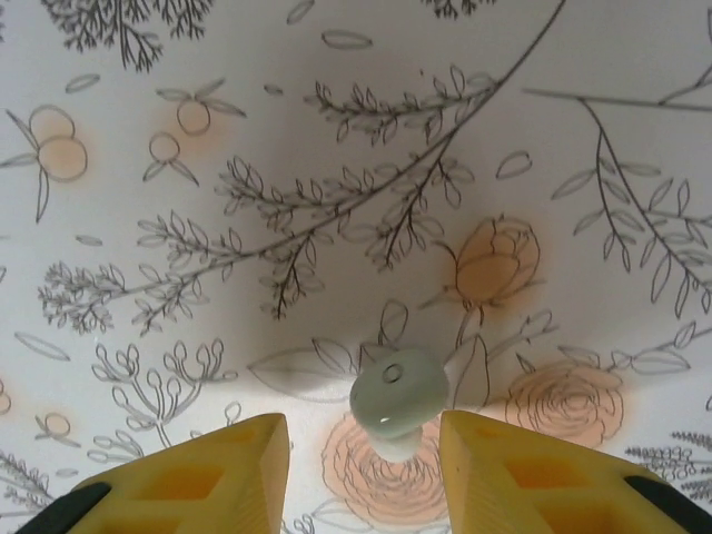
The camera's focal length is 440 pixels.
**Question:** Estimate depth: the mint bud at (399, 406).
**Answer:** 9cm

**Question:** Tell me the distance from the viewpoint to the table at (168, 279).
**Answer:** 10cm

